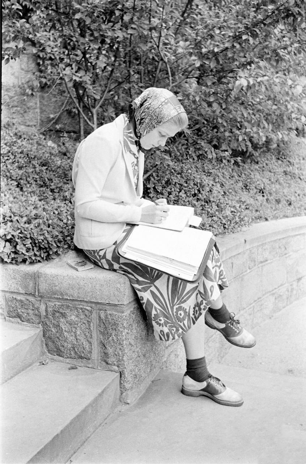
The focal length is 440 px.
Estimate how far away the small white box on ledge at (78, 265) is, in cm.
245.7
